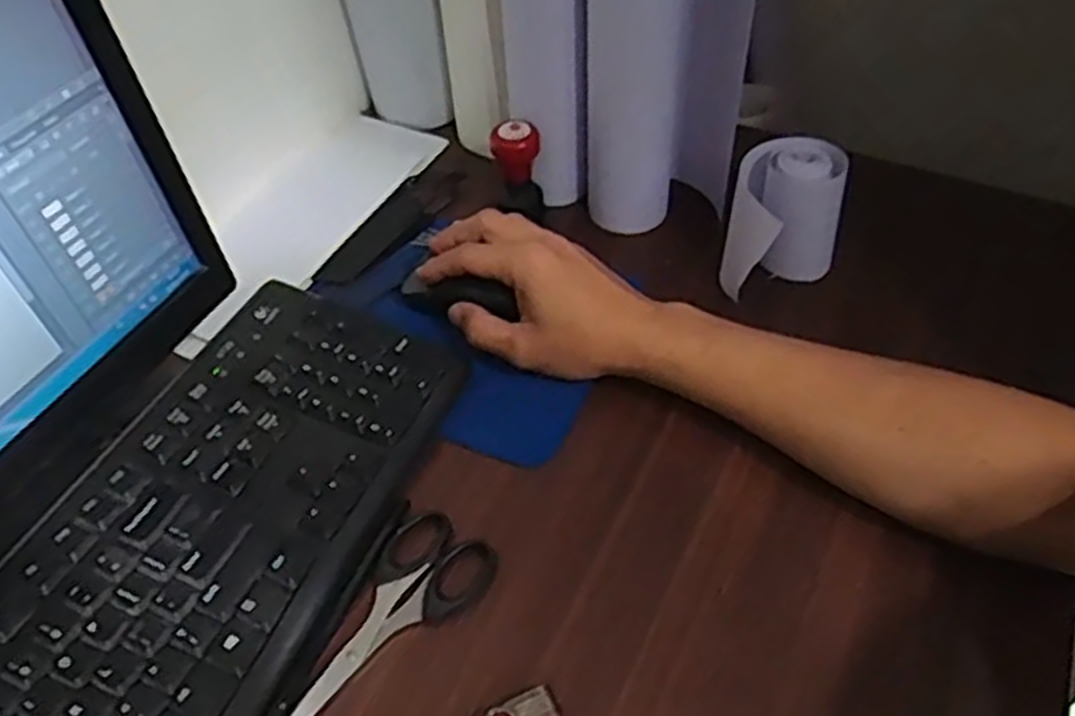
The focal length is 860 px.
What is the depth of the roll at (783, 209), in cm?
57.5
